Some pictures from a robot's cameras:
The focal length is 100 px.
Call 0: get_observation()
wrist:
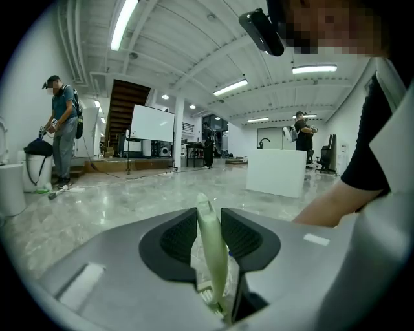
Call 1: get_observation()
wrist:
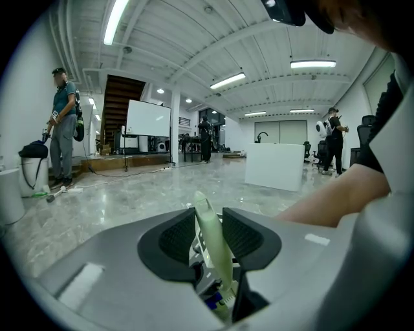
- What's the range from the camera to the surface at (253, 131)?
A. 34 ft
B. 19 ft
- B.
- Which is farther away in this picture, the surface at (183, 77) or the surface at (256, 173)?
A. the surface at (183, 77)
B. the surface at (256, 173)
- A.
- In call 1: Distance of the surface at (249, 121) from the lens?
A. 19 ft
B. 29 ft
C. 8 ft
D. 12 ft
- A.
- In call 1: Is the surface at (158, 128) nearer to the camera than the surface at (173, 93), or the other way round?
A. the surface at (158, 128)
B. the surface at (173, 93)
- A.
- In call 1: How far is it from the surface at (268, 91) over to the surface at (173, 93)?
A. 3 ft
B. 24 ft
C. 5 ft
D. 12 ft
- D.
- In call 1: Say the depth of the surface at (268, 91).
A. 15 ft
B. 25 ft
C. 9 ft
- C.
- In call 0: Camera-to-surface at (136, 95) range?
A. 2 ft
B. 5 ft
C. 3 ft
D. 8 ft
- D.
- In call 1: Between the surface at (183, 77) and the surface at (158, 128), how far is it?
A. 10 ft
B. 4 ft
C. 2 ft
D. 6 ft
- D.
